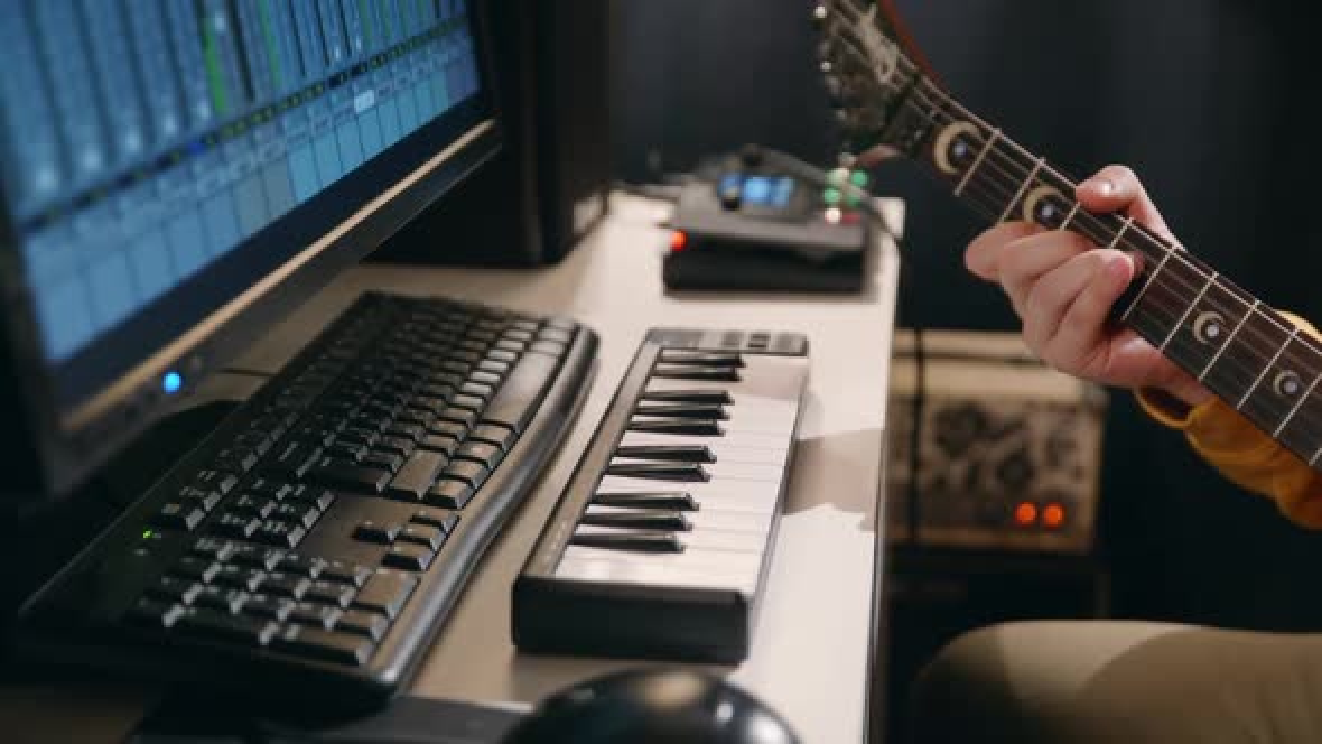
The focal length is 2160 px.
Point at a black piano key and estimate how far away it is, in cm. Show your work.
Pixel: (630, 541)
Edges: (570, 538), (682, 543)
Size in the image = √((682 - 570)² + (543 - 538)²) = 112 px
Real size ≈ 5.0 cm
Distance = focal length · real size / size in the image = 2160 · 5.0 / 112 = 96.4 cm
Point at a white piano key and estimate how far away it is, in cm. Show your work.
Pixel: (666, 559)
Edges: (561, 556), (760, 563)
Size in the image = √((760 - 561)² + (563 - 556)²) = 199 px
Real size ≈ 8.8 cm
Distance = focal length · real size / size in the image = 2160 · 8.8 / 199 = 95.5 cm
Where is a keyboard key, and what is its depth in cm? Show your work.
Pixel: (323, 644)
Edges: (274, 637), (370, 651)
Size in the image = √((370 - 274)² + (651 - 637)²) = 97 px
Real size ≈ 4.0 cm
Distance = focal length · real size / size in the image = 2160 · 4.0 / 97 = 89.1 cm
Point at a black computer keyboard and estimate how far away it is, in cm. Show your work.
Pixel: (328, 509)
Edges: (32, 657), (588, 330)
Size in the image = √((588 - 32)² + (657 - 330)²) = 645 px
Real size ≈ 29.4 cm
Distance = focal length · real size / size in the image = 2160 · 29.4 / 645 = 98.5 cm
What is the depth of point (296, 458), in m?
1.03
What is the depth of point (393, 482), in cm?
101.7
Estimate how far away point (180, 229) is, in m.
0.93
